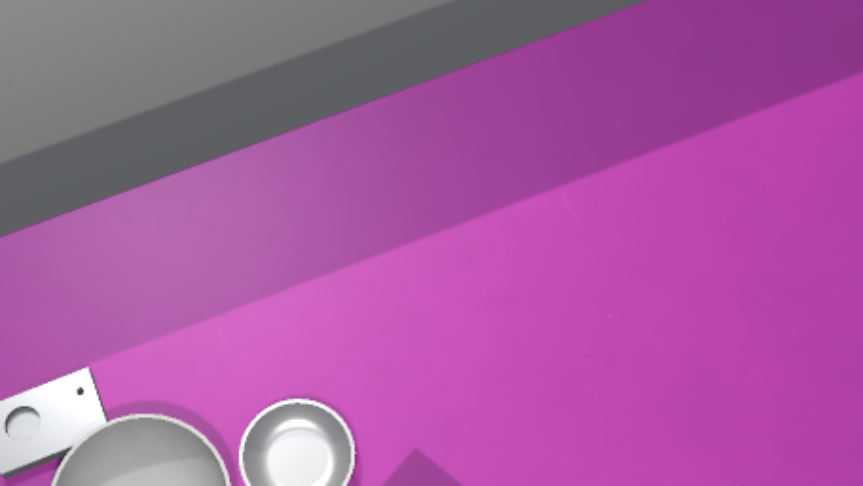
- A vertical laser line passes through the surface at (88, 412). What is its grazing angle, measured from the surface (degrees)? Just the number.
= 90
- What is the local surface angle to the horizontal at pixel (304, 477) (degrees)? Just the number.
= 0
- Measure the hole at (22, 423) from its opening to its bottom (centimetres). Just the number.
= 0.6
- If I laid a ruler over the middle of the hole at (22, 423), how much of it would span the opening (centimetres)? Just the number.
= 2.8
